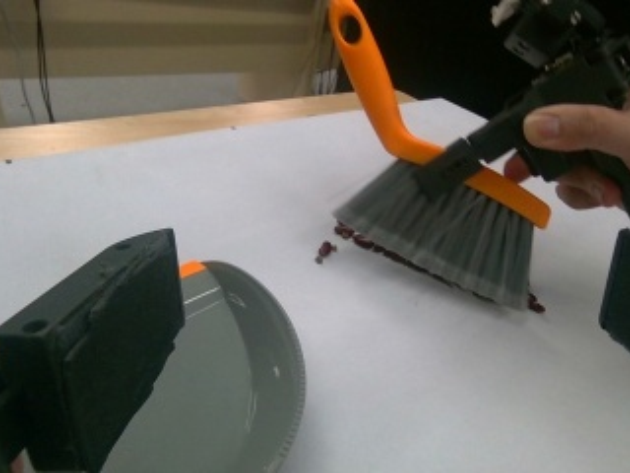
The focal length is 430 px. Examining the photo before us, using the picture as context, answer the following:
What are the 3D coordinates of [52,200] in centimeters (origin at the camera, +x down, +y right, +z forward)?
(-2.6, -18.5, 31.3)

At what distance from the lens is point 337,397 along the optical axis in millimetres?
218

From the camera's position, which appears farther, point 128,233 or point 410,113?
point 410,113

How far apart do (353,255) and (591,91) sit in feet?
0.592

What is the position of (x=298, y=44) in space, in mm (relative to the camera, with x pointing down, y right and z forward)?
(-780, -65, 1733)

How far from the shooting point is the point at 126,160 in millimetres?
374

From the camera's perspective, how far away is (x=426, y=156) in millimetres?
274

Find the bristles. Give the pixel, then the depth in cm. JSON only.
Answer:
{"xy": [451, 231], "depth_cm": 27.6}

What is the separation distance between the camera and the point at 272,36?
5.431ft

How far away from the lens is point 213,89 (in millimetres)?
1644

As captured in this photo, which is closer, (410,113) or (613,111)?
(613,111)

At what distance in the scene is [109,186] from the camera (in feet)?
1.110

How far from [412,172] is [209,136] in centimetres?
24.1

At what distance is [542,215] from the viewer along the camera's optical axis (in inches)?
10.48

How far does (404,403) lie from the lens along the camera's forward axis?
0.221m

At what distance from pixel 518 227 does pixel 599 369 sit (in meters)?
0.104

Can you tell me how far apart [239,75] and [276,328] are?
5.317 ft

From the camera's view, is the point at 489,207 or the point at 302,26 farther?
the point at 302,26
